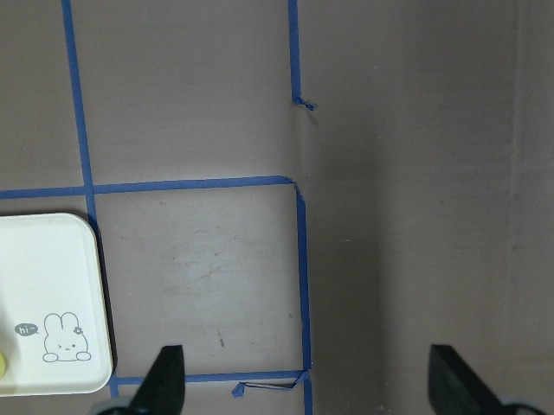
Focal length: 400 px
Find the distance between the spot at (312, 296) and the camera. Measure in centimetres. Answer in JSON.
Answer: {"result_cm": 47.6}
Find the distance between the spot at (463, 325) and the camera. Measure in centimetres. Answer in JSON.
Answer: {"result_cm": 48.1}
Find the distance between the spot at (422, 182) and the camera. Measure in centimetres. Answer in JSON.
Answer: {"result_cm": 45.3}
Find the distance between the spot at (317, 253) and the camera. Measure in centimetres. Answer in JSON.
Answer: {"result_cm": 46.8}
